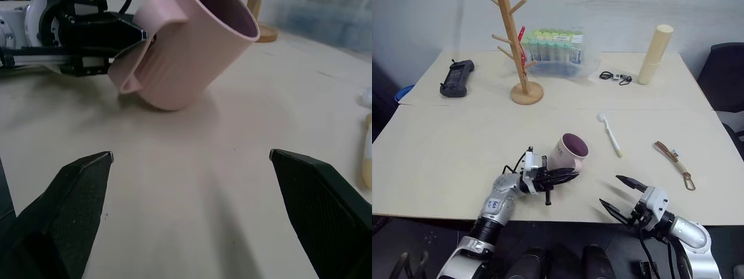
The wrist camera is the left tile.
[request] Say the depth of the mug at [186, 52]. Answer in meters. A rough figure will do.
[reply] 0.17
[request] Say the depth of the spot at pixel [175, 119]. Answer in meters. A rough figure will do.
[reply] 0.21
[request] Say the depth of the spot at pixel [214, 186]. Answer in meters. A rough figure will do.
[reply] 0.15
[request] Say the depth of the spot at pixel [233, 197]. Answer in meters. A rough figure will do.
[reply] 0.15
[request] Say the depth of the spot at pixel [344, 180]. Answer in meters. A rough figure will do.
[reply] 0.07
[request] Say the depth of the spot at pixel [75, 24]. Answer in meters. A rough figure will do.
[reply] 0.17
